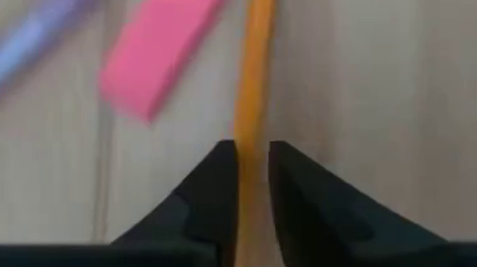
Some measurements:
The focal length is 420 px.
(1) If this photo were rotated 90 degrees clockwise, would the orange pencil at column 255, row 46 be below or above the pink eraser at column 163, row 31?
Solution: below
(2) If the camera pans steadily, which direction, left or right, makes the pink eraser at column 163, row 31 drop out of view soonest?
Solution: right
